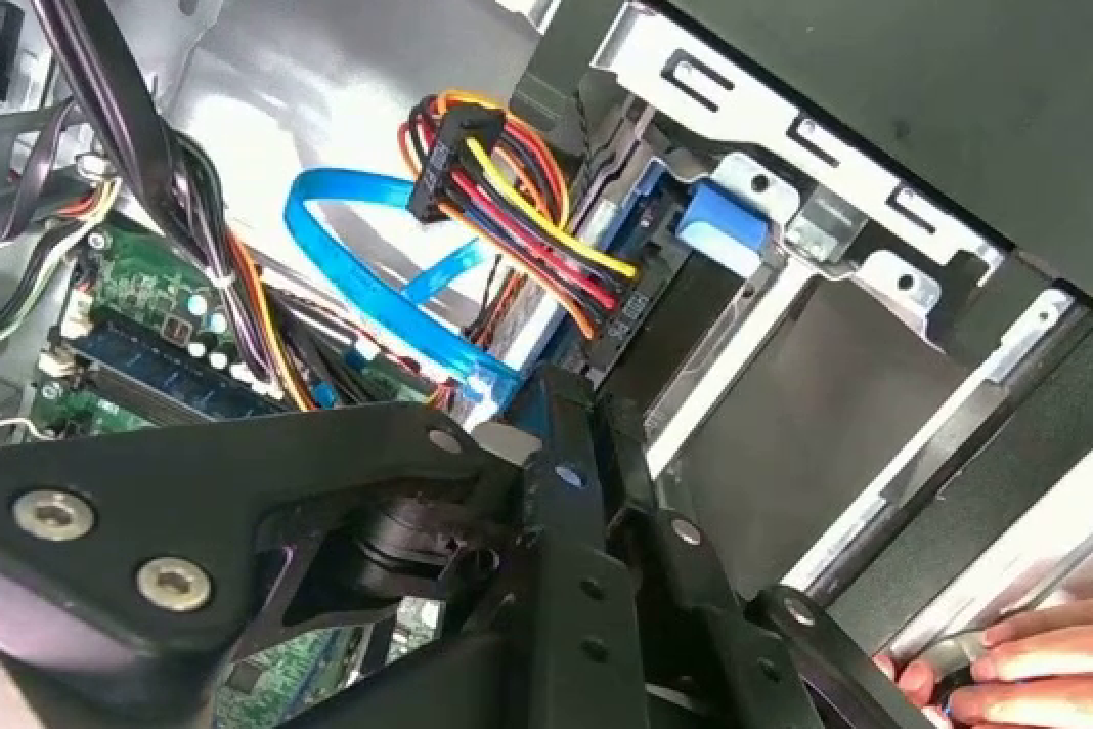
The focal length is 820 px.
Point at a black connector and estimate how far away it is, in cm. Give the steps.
Location: (467, 121)
Opposite edges: (432, 222), (480, 106)
Size in the image = √((480 − 432)² + (222 − 106)²) = 126 px
Actual size ≈ 2.5 cm
Distance from the camera = focal length × actual size / size in the image = 820 × 2.5 / 126 = 16.3 cm
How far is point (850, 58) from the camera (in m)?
0.129
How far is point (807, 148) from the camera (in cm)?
13.9
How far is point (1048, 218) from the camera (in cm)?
13.8
